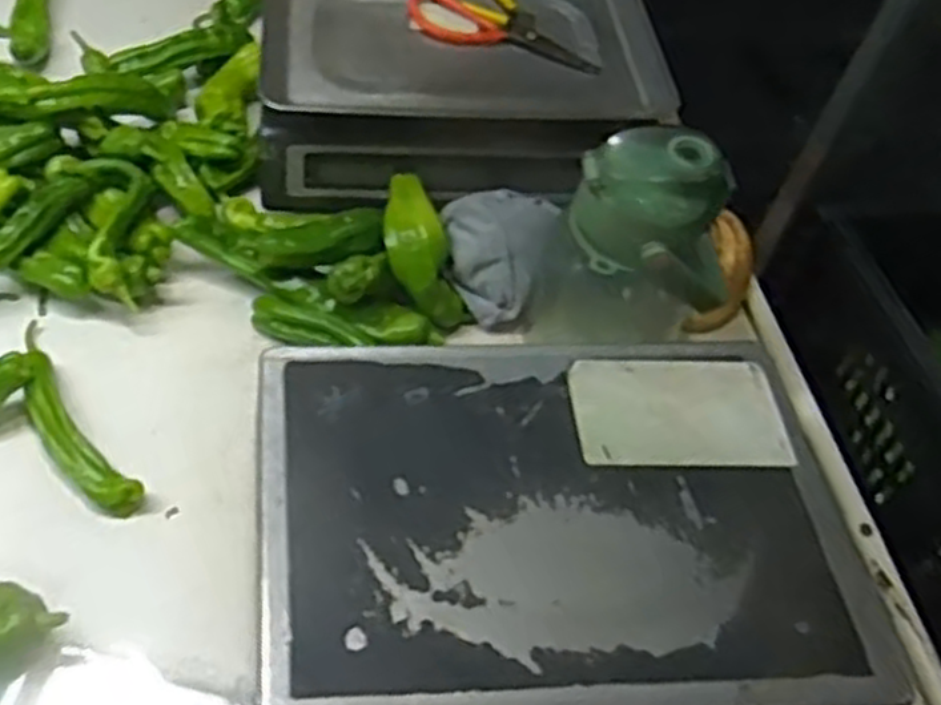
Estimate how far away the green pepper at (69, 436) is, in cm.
71.8
